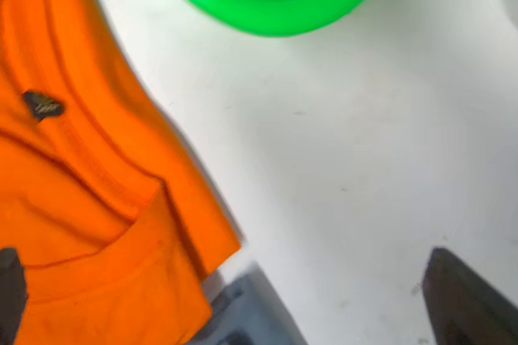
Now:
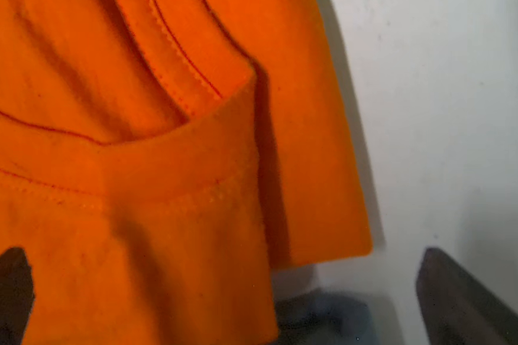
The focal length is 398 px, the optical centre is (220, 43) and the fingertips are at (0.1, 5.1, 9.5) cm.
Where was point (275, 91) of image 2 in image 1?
[172, 187]
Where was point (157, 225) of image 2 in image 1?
[135, 283]
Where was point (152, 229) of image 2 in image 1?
[133, 287]
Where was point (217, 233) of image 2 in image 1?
[166, 269]
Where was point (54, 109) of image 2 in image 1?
[59, 249]
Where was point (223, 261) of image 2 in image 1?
[174, 287]
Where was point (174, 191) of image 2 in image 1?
[138, 260]
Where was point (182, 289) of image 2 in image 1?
[156, 313]
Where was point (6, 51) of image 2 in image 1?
[23, 229]
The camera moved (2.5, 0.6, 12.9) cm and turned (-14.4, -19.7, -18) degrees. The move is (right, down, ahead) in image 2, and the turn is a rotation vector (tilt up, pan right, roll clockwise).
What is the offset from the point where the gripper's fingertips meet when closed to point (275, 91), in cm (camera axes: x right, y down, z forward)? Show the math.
Same point in image 1: (172, 187)
Lens distortion: small
Corrected for the turn = (172, 187) rotated by (14.4, 19.7, 18) degrees = (283, 83)
Parallax in x = 283 - 275 = 8 px, too small to triangulate
Depth by eye: about 11.8 cm
Right of the camera = (x - centre x) * depth / focal length = (275 - 220) * 11.8 / 398 = 1.6 cm
Down from the camera = (y - centre y) * depth / focal length = (91 - 43) * 11.8 / 398 = 1.4 cm
Offset = (right, down, depth) - fingertips = (1.6, 1.4, 11.8) - (0.1, 5.1, 9.5) = (1.5, -3.7, 2.3) cm
If I closed now, would that point be between the fingertips? no
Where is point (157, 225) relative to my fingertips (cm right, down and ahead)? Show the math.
Same point in image 1: (135, 283)
Lens distortion: small, but non-square pixels can throw off triangulation
Depth by eye: about 12.2 cm
Right of the camera: about -1.9 cm
Down from the camera: about 5.2 cm
Offset = (right, down, depth) - fingertips = (-1.9, 5.2, 12.2) - (0.1, 5.1, 9.5) = (-2.0, 0.1, 2.7) cm
If I closed now, would that point be between the fingertips? no
